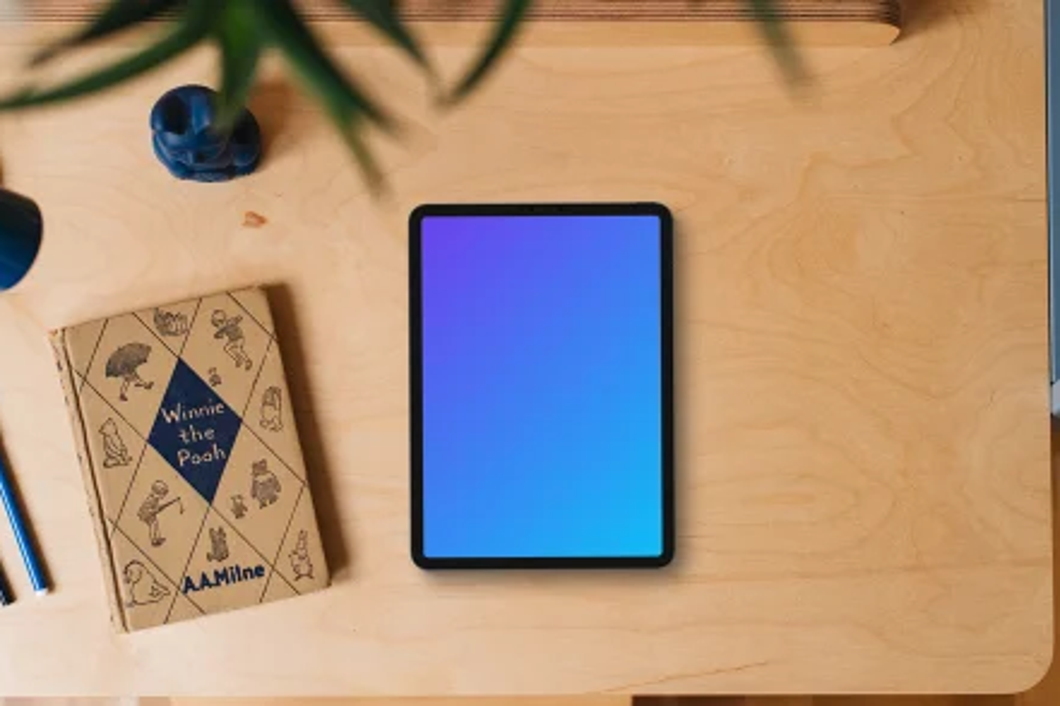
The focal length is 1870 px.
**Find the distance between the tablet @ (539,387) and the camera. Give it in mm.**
That's 1270 mm.

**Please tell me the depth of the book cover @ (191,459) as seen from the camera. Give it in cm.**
Looks like 125.5 cm.

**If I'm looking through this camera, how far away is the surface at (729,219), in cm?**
Roughly 126.9 cm from the viewpoint.

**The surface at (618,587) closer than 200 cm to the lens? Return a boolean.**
true

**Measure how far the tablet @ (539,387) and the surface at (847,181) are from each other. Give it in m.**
Best guess: 0.251 m.

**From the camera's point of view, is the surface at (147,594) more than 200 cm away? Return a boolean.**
false

